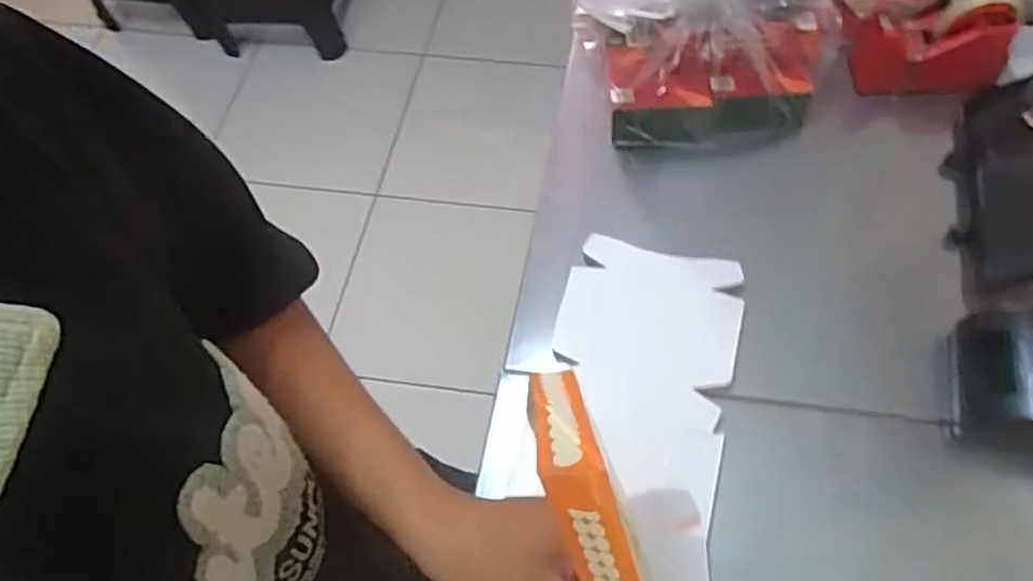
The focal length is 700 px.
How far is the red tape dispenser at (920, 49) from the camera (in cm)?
81.1
